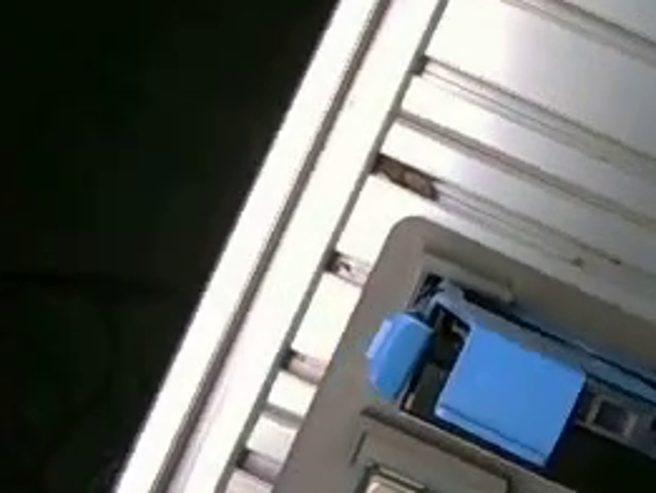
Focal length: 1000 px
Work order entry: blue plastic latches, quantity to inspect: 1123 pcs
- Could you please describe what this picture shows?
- A grey panel or housing fitted with bright blue plastic parts rests on a pale, slotted metal surface, with a very dark area to the left.
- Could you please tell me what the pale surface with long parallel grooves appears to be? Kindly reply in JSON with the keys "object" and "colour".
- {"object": "slotted metal surface", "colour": "silvery white"}
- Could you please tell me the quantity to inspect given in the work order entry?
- 1123 pcs
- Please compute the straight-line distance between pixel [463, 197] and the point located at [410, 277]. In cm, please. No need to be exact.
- Roughly 4 centimetres.
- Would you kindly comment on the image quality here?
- The image is rather soft, with overexposed bright areas and very deep shadows.
